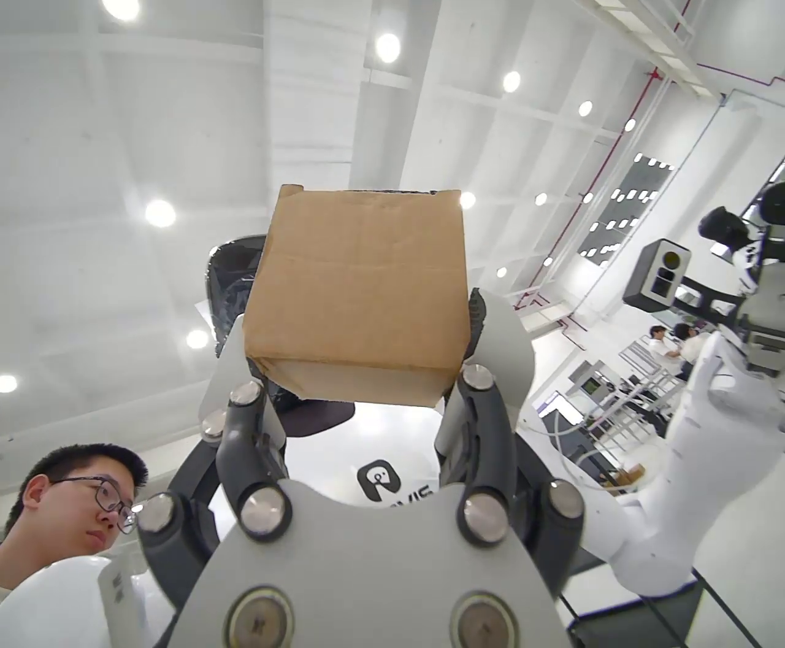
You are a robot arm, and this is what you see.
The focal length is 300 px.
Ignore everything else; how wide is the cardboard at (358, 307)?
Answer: Approx. 3.1 inches
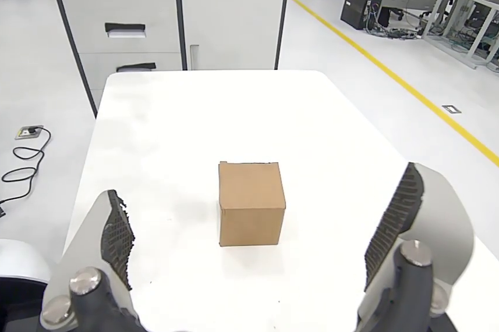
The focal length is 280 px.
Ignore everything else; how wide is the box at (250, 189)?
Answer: Approx. 3.1 inches
